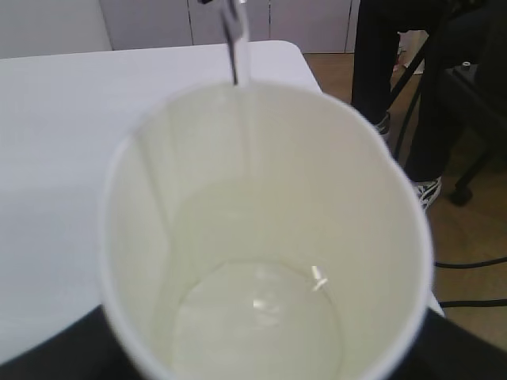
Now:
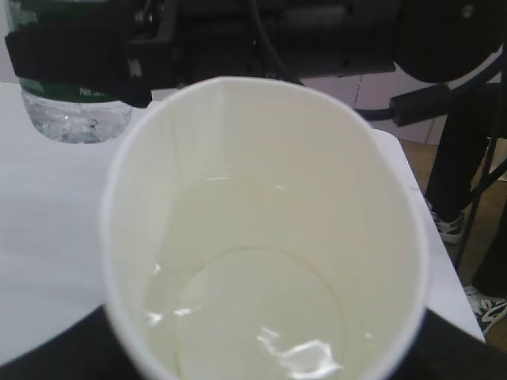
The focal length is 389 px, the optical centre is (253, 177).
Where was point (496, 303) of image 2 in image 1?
[427, 187]
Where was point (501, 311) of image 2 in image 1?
[433, 193]
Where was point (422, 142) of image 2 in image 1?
[341, 52]
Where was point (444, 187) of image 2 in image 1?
[366, 91]
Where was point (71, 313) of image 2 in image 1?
out of view
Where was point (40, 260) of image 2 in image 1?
out of view
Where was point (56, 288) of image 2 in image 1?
out of view
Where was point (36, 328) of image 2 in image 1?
out of view
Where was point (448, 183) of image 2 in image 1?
[370, 86]
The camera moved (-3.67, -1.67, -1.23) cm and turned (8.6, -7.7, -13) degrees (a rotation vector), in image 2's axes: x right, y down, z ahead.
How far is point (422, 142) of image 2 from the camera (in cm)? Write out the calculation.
In image 1: (341, 52)
Lens distortion: small
Corrected for the turn = (341, 52) rotated by (-8.6, 7.7, 13) degrees = (414, 138)
Disparity in x = 414 - 422 = -8 px, too small to triangulate
Depth ~ 195.1 cm
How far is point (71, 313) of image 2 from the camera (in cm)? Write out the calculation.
In image 1: out of view, so can't triangulate
Depth ~ 25.2 cm
